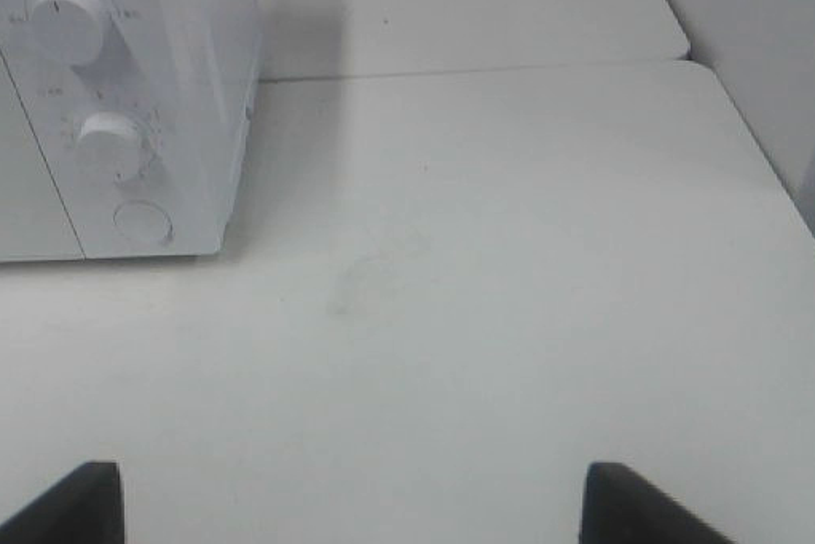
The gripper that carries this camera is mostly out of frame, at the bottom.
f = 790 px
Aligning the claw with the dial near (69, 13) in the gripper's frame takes 13.5cm to the left and 6.7cm up.
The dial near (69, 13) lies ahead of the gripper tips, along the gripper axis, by 32.6cm.
